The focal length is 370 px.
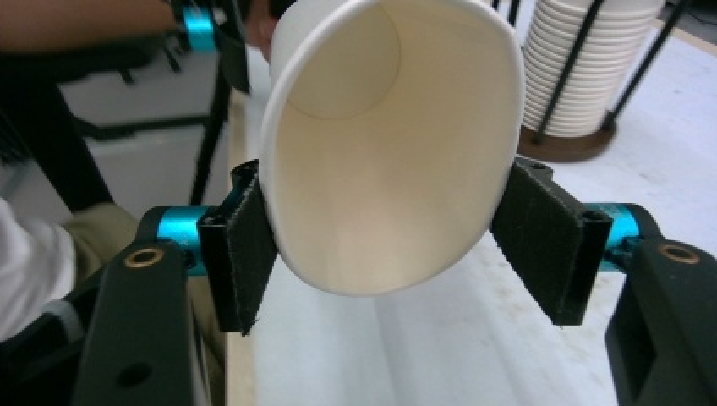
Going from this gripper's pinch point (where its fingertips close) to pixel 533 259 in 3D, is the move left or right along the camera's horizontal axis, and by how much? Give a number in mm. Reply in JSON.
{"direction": "right", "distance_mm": 36}

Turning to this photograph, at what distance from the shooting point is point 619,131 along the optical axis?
1.034ft

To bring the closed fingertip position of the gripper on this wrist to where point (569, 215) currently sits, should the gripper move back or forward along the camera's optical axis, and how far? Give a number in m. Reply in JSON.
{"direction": "back", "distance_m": 0.034}

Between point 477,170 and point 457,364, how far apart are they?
0.12 meters

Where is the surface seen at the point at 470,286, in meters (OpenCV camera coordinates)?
(0.067, 0.050, 0.217)

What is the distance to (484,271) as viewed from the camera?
0.22m

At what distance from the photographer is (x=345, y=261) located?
0.367 ft

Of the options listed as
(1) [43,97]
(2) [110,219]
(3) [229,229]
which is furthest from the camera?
(1) [43,97]

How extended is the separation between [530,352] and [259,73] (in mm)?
369

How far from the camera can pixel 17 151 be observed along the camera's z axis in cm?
121.9

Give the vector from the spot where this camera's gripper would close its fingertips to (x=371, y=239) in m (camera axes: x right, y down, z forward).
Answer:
(-0.004, 0.006, 0.012)

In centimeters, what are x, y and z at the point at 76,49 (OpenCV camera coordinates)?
(-26.7, -14.5, 34.6)

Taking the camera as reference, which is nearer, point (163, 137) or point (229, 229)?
point (229, 229)

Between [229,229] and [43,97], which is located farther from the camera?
[43,97]

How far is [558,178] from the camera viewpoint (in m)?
0.28

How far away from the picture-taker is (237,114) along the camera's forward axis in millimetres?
353

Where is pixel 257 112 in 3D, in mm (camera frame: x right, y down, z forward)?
(-97, -87, 355)

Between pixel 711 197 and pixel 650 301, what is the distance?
0.28 meters

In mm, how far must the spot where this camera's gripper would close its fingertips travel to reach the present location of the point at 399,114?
59

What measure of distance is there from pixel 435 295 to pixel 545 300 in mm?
129

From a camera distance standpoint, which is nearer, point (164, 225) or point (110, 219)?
point (164, 225)

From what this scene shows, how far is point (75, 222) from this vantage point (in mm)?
345

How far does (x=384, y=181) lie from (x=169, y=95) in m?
1.64

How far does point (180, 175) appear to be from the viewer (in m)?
1.22

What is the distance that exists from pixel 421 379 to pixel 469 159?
0.399 feet

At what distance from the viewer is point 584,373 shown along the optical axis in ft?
0.59

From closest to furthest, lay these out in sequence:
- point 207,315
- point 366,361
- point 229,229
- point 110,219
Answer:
point 229,229
point 366,361
point 207,315
point 110,219
